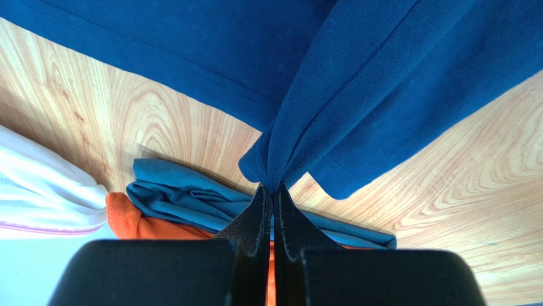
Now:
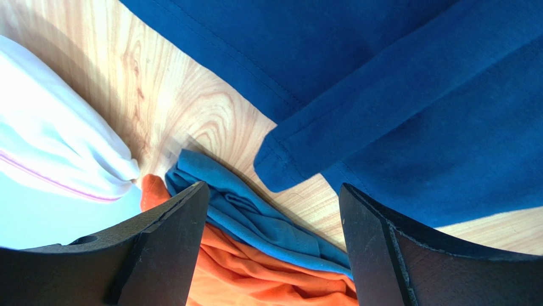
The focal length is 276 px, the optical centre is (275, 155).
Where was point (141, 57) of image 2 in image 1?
[63, 78]
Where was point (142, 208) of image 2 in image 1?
[112, 226]
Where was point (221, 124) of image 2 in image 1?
[161, 123]
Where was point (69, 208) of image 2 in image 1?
[56, 252]
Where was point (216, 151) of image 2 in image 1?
[169, 152]
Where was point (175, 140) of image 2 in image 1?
[129, 154]
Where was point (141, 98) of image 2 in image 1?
[82, 121]
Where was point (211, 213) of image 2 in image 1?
[179, 213]
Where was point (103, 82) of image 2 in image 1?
[41, 116]
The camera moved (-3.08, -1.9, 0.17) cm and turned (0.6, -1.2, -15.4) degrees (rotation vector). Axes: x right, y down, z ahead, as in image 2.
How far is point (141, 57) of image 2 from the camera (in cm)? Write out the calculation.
Same point in image 1: (63, 78)
Lens distortion: small
Corrected for the turn = (63, 78) rotated by (-0.6, 1.2, 15.4) degrees = (100, 30)
Parallax in x = 100 - 141 = -41 px
Pixels from centre = 100 - 275 = -175 px
Depth = (focal length × move right - pixels from centre × move ahead) / parallax = (276 × (-3.08) - (-175) × 0.17) / (-41) = (-850.08 - (-29.75)) / (-41) = -820.33 / (-41) = 20.0 cm
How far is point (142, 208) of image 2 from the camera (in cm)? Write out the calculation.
Same point in image 1: (112, 226)
Lens distortion: small
Corrected for the turn = (112, 226) rotated by (-0.6, 1.2, 15.4) degrees = (106, 184)
Parallax in x = 106 - 142 = -36 px
Pixels from centre = 106 - 275 = -169 px
Depth = (focal length × move right - pixels from centre × move ahead) / parallax = (276 × (-3.08) - (-169) × 0.17) / (-36) = (-850.08 - (-28.73)) / (-36) = -821.35 / (-36) = 22.8 cm
